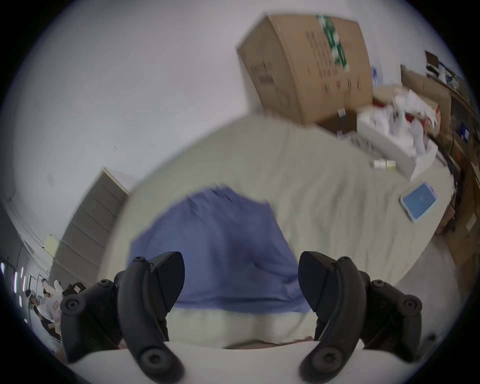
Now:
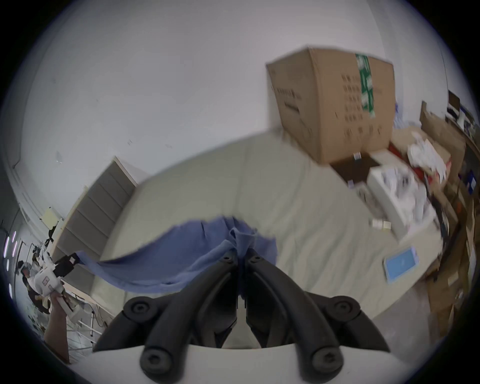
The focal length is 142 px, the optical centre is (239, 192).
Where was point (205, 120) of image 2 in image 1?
[184, 113]
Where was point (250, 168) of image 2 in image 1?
[234, 144]
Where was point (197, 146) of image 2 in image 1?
[182, 141]
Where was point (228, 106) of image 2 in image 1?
[205, 95]
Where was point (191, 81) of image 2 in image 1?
[166, 78]
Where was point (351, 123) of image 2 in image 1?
[327, 78]
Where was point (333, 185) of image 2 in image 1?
[322, 139]
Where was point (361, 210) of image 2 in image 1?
[358, 155]
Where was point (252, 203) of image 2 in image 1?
[239, 172]
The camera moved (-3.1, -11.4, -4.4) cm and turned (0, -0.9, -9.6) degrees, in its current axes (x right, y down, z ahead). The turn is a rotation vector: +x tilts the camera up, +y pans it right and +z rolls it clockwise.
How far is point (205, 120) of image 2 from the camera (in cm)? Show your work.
In image 1: (184, 113)
Lens distortion: too large to triangulate
Depth by eye: about 95.7 cm
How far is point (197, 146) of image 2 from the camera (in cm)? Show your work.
In image 1: (182, 141)
Lens distortion: too large to triangulate
Depth by eye: about 109.5 cm
